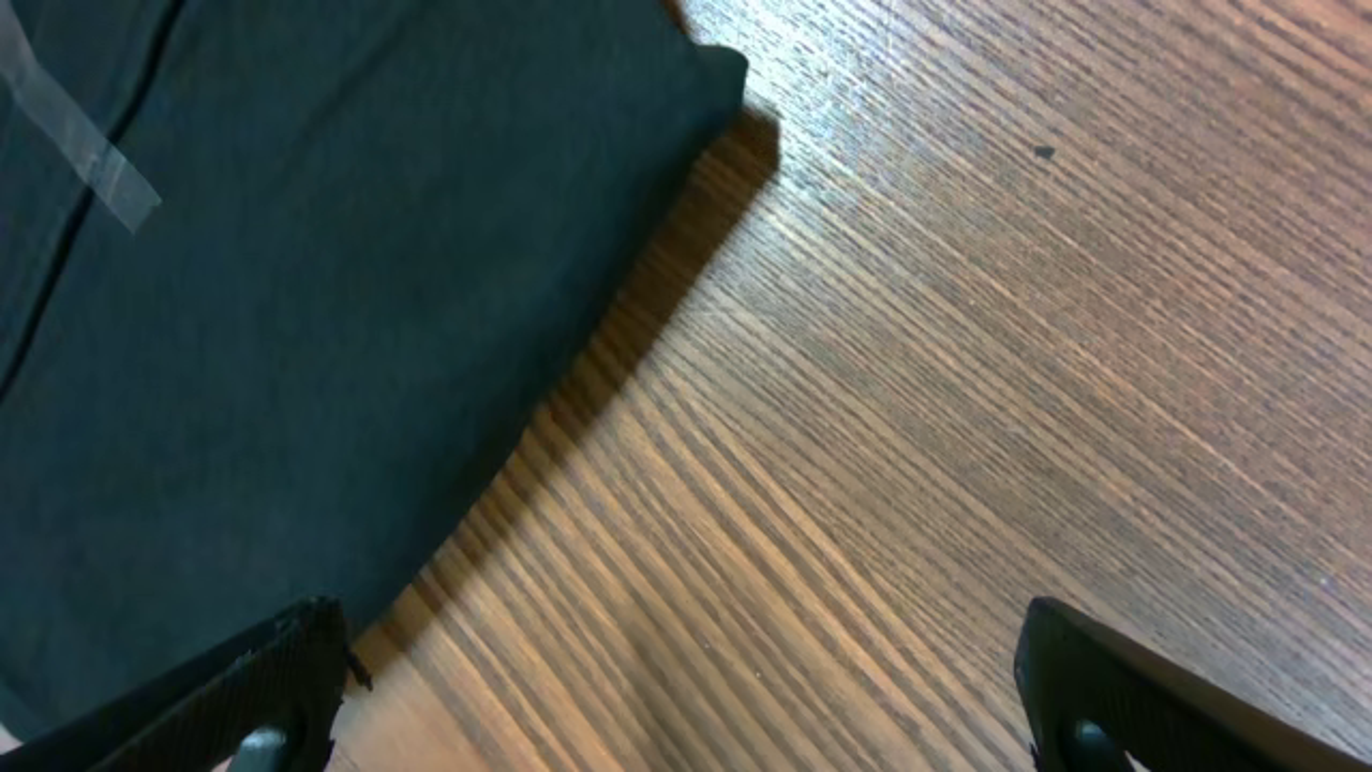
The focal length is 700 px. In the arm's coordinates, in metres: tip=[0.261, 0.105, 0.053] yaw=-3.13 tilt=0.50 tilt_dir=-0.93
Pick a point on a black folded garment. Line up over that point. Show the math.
Black folded garment: at (301, 301)
Where the gripper would land: (774, 522)
Error right in the picture ≈ -0.126 m
Error up in the picture ≈ 0.051 m
Picture right, in the arm's axes = (cos(yaw), sin(yaw)) = (cos(-3.13), sin(-3.13)) = (-1.000, -0.012)
Picture up, in the arm's axes = (-sin(yaw), cos(yaw)) = (0.012, -1.000)
Move = error right × picture right + error up × picture up = -0.126 × (-1.000, -0.012) + 0.051 × (0.012, -1.000) = (0.127, -0.049) m
Goal = tip + move = (0.261, 0.105) + (0.127, -0.049) = (0.388, 0.056) m
Length of the move = √(0.127² + (-0.049)²) = 0.136 m
Lined up before the move (within 0.02 m)? 0.136 ≥ 0.02, so no
